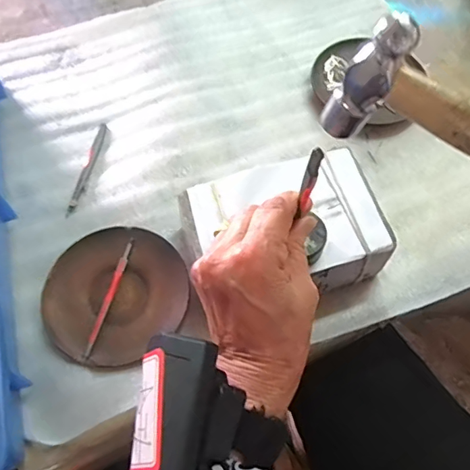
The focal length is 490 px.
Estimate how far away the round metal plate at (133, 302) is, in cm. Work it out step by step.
Edge pixels: (40, 297), (189, 296)
True size ≈ 12.0 cm
Size in pixels = √((189 - 40)² + (297 - 296)²) = 149 px
Distance from the camera = focal length × true size / size in pixels = 490 × 12.0 / 149 = 39.5 cm
